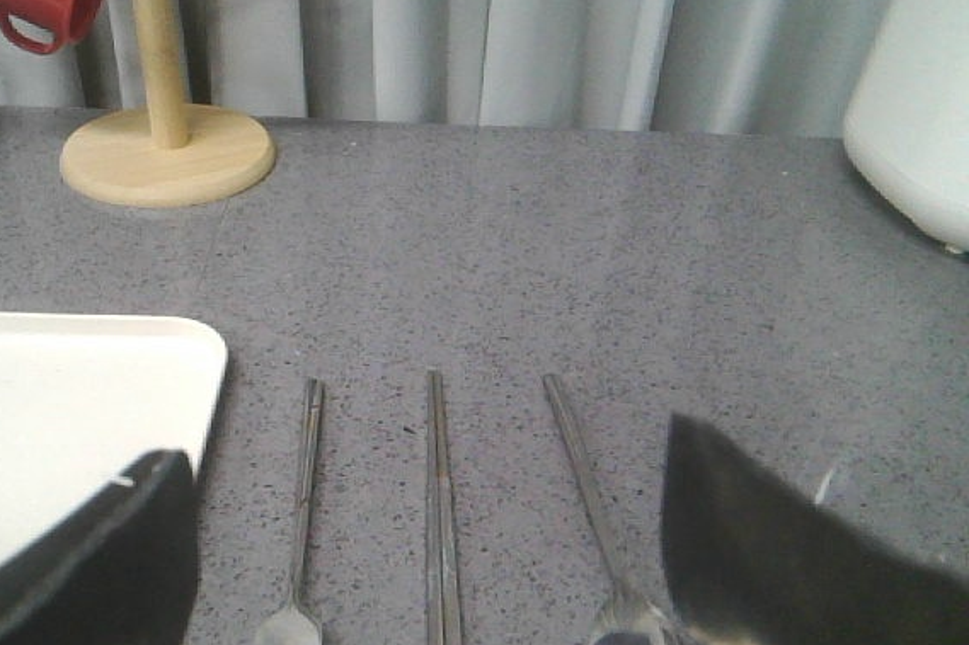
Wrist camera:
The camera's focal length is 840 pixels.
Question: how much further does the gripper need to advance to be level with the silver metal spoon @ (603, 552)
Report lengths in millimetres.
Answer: 191

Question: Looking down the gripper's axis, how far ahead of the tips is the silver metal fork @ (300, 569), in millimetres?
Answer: 176

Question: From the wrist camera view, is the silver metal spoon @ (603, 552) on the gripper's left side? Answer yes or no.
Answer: No

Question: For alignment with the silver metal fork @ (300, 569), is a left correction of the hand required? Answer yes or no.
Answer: Yes

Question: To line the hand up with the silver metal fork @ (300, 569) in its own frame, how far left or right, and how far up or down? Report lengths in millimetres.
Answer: 52 to the left / 158 down

